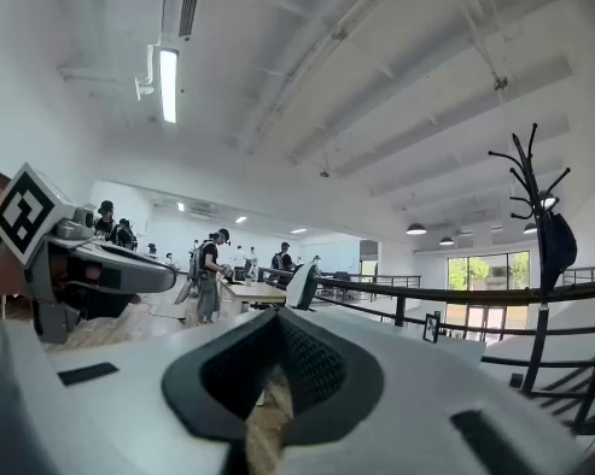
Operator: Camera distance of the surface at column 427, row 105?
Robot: 7.6 ft
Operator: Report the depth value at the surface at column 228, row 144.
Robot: 11.5 ft
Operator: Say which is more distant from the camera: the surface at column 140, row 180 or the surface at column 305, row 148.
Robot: The surface at column 305, row 148
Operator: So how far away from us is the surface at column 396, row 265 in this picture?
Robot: 20.8 ft
